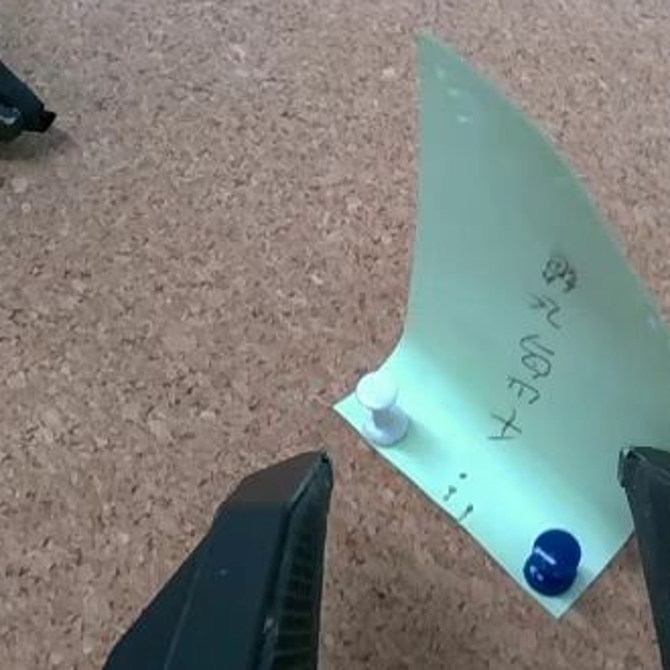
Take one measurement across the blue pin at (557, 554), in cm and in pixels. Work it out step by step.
True span ≈ 1.0 cm
Edge pixels: (540, 593), (568, 532)
Apparent span = √((568 - 540)² + (593 - 532)²) = 67 px
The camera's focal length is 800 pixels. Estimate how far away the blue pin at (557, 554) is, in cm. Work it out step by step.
Depth = focal length × true span / apparent span = 800 × 1.0 / 67 = 11.9 cm
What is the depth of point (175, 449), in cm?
13.2
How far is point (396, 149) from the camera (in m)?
0.17
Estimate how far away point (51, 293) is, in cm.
14.8
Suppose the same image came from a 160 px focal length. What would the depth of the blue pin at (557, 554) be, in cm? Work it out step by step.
Depth = focal length × true span / apparent span = 160 × 1.0 / 67 = 2.4 cm
